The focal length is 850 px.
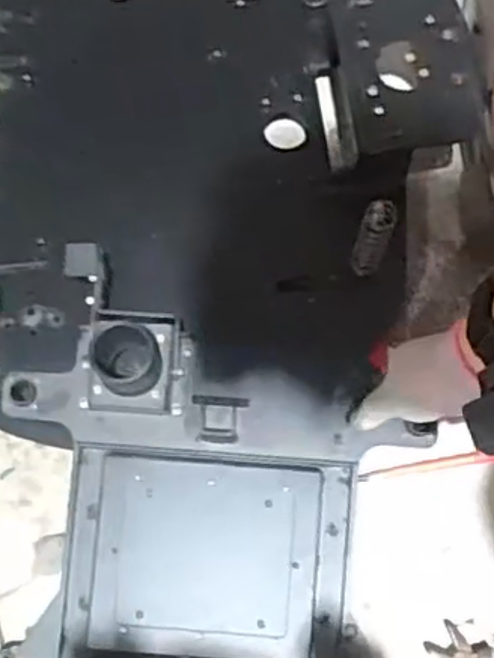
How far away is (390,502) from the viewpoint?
2.398 feet

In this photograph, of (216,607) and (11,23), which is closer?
(216,607)

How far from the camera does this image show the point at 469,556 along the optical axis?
2.331ft

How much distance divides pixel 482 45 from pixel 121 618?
583 mm

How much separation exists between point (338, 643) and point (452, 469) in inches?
7.29

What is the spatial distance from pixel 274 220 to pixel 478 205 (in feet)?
0.612

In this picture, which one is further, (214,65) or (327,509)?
(214,65)

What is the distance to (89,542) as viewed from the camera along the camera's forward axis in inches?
27.15

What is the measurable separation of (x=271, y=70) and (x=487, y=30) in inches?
7.82

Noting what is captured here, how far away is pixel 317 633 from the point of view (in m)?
0.659

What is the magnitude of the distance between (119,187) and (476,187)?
331mm

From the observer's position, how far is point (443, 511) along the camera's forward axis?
72.3 cm

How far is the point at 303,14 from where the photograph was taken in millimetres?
872

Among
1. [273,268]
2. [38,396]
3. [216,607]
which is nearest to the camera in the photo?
[216,607]

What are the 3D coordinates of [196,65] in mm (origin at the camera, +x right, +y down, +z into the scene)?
(-48, -246, 862)

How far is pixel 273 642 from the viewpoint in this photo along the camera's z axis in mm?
629

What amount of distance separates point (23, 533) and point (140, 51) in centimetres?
47.3

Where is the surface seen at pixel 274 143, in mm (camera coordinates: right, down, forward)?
(27, -174, 860)

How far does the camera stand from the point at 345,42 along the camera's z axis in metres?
0.782

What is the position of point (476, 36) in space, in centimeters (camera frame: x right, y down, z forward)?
(20.4, -25.4, 80.3)

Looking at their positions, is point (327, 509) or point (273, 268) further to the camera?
point (273, 268)

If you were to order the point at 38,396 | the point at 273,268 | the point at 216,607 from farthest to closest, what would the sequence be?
the point at 273,268
the point at 38,396
the point at 216,607

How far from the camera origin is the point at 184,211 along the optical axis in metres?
0.830
